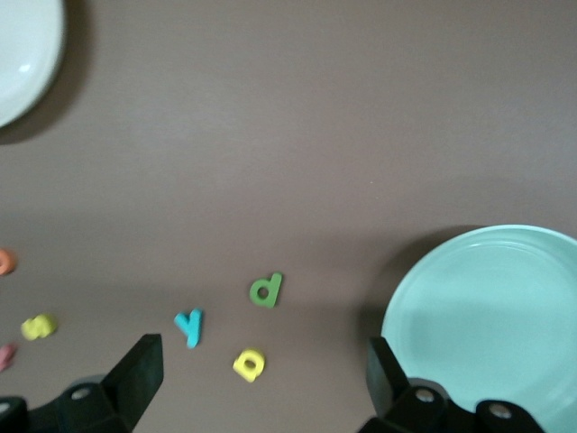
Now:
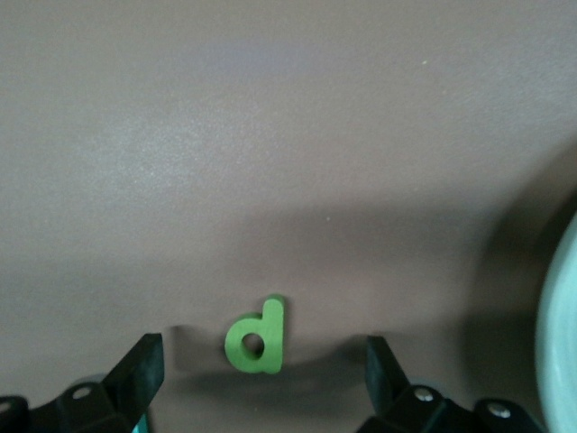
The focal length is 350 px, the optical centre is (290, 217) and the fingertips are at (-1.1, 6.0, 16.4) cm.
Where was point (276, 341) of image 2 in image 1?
[274, 293]
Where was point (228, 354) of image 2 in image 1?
[250, 294]
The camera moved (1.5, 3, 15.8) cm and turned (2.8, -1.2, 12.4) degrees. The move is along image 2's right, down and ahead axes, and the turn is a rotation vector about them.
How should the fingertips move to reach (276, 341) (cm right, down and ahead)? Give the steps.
Same point in image 1: (274, 293)
Lens distortion: small
With the camera's turn undone = (274, 293) rotated by (-2.8, 1.2, -12.4) degrees = (300, 312)
Disparity in y = 312 − 341 = -29 px
Pixels from centre = 312 − 217 = 95 px
Depth = (focal length × move down − pixels from centre × move ahead) ÷ disparity = (350 × 3 − 95 × 15.8) ÷ (-29) = (1050 − 1501) ÷ (-29) = -451 ÷ (-29) = 15.6 cm
Right of the camera = (x − centre x) × depth ÷ focal length = (276 − 290) × 15.6 ÷ 350 = -0.6 cm
Down from the camera = (y − centre y) × depth ÷ focal length = (341 − 217) × 15.6 ÷ 350 = 5.5 cm
From the fingertips = (right, down, depth) − fingertips = (-0.6, 5.5, 15.6) − (-1.1, 6.0, 16.4) = (0.5, -0.5, -0.8) cm
Between the fingers? yes
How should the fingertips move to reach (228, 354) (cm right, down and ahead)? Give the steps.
Same point in image 1: (250, 294)
Lens distortion: small
With the camera's turn undone = (250, 294) rotated by (-2.8, 1.2, -12.4) degrees = (276, 318)
Disparity in x = 276 − 228 = 48 px
Pixels from centre = 276 − 290 = -14 px
Depth = (focal length × move right − pixels from centre × move ahead) ÷ disparity = (350 × 1.5 − (-14) × 15.8) ÷ 48 = (525 − (-221.2)) ÷ 48 = 746.2 ÷ 48 = 15.5 cm
Right of the camera = (x − centre x) × depth ÷ focal length = (228 − 290) × 15.5 ÷ 350 = -2.7 cm
Down from the camera = (y − centre y) × depth ÷ focal length = (354 − 217) × 15.5 ÷ 350 = 6.1 cm
From the fingertips = (right, down, depth) − fingertips = (-2.7, 6.1, 15.5) − (-1.1, 6.0, 16.4) = (-1.6, 0.1, -0.9) cm
Between the fingers? yes
